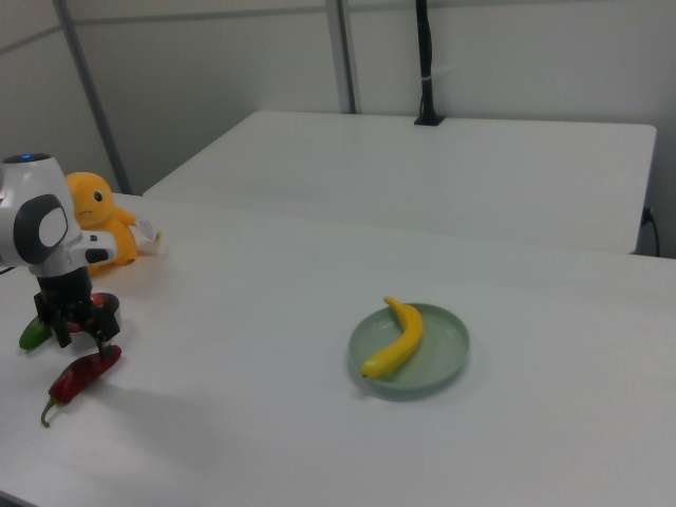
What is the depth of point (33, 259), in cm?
86.9
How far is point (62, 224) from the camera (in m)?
0.912
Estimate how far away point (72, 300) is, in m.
1.005
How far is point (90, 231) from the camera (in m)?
1.028
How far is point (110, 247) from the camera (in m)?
0.997
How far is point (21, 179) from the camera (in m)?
0.884
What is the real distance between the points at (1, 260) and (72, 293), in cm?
15.6
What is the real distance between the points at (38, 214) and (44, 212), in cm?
1.1
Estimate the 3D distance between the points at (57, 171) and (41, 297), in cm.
24.3
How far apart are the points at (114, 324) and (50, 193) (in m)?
0.242
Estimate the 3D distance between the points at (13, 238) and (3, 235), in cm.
1.3
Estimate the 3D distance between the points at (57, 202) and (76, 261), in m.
0.108
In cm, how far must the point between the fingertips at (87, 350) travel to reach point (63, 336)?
4.8
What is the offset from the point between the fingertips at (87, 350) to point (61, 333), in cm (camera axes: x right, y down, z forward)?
-4.4, -2.9, 0.1
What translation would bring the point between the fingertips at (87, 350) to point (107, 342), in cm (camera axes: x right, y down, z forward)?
4.6, -1.7, -3.4
